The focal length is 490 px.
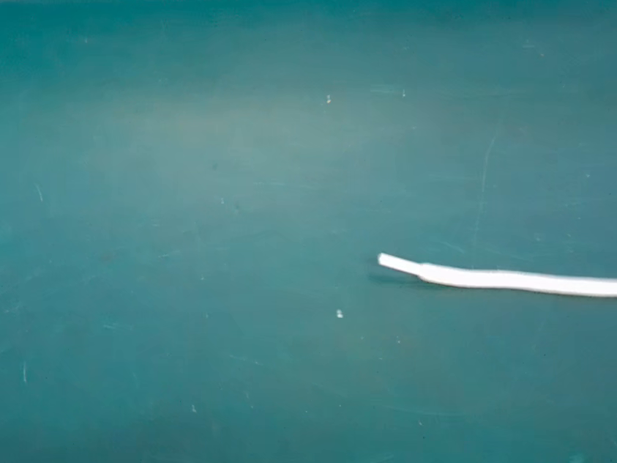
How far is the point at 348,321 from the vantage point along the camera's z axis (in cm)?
21.0

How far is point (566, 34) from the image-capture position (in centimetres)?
39.6

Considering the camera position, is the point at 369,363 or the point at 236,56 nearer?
the point at 369,363

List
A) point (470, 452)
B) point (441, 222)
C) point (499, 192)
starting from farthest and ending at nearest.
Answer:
1. point (499, 192)
2. point (441, 222)
3. point (470, 452)

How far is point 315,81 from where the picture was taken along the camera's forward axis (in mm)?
314

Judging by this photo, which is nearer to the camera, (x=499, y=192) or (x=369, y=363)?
(x=369, y=363)

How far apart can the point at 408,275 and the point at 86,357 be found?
13.9 cm

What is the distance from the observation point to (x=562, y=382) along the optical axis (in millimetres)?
217

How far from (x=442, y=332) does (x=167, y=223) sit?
12.1 centimetres

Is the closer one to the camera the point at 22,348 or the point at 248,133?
the point at 22,348

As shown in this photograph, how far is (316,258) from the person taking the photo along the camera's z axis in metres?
0.227

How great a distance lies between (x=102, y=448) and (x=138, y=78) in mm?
208

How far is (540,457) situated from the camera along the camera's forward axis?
0.638ft

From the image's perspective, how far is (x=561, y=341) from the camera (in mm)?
229

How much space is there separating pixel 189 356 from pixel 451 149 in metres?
0.180

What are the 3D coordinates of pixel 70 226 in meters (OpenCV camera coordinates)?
(-0.108, -0.002, 0.207)

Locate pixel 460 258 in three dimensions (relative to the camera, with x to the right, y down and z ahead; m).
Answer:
(0.061, 0.012, 0.246)

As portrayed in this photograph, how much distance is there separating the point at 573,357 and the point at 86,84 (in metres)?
0.263

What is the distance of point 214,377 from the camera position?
18.0 cm

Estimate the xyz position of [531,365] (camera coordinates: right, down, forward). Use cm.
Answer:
(7.9, 4.8, 21.8)

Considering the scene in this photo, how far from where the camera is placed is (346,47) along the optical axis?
1.126 feet

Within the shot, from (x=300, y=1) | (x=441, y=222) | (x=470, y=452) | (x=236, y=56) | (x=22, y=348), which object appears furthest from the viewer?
(x=300, y=1)

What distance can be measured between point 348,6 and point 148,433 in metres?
0.311
